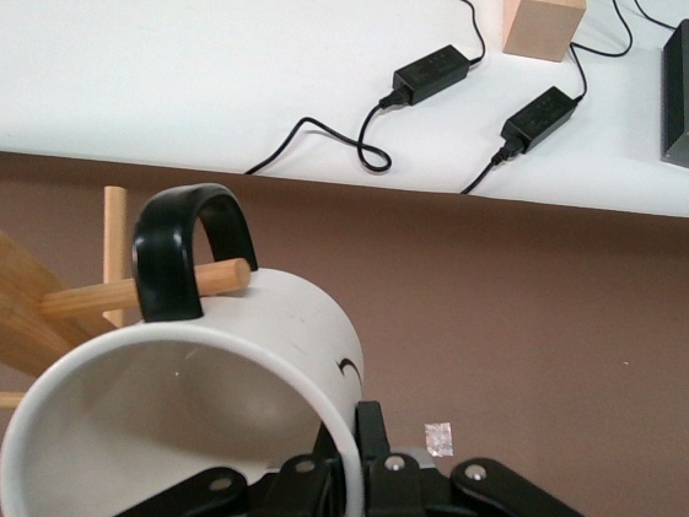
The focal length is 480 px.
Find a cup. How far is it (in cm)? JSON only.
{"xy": [229, 380], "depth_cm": 20.7}
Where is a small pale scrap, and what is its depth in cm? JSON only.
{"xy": [439, 434], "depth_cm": 44.4}
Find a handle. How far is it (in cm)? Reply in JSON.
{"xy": [163, 262], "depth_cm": 12.6}
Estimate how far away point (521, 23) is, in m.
0.682
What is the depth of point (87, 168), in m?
0.549
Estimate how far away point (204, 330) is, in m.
0.123
